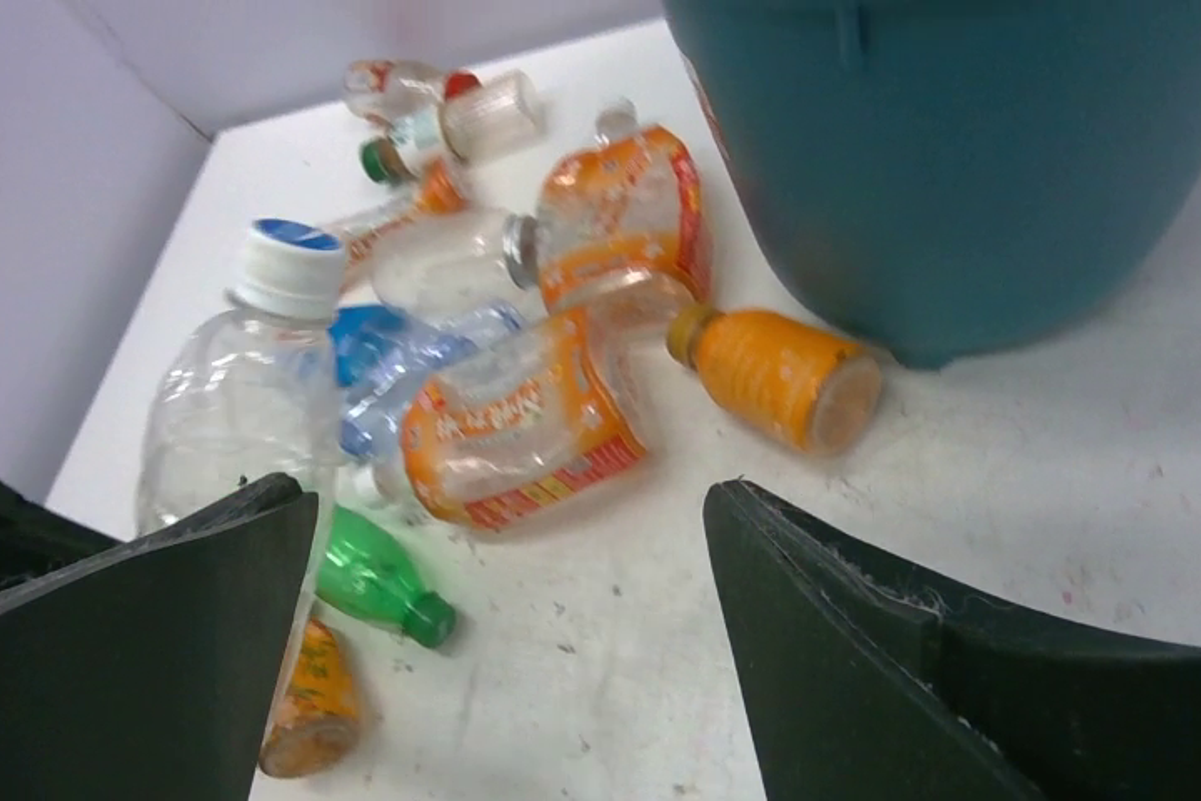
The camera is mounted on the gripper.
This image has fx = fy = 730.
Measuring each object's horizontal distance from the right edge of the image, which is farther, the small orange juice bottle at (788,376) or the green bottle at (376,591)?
the green bottle

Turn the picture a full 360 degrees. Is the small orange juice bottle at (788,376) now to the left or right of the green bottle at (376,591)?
right

